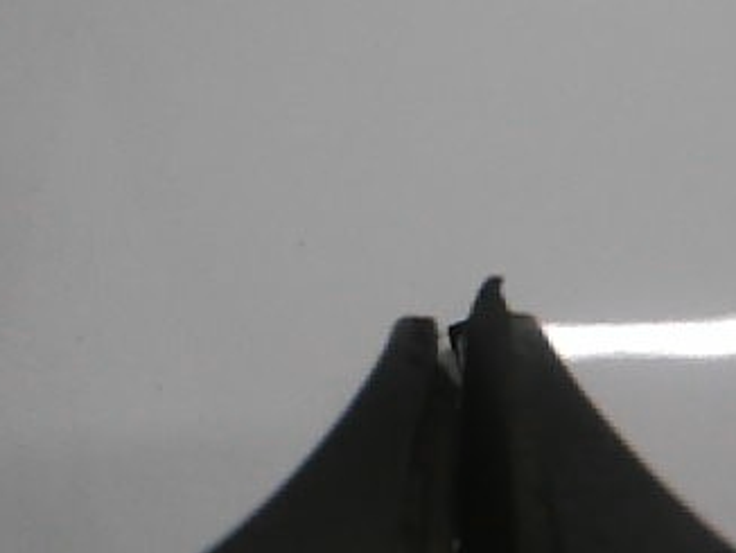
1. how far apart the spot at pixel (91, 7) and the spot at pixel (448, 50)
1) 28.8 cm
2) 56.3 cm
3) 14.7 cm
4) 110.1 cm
3
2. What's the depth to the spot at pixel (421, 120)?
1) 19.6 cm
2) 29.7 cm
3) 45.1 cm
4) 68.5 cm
3
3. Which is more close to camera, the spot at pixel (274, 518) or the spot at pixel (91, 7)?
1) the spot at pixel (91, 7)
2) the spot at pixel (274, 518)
2
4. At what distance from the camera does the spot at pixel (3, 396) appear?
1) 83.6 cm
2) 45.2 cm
2
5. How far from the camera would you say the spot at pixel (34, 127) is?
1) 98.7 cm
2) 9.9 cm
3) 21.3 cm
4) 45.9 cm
4
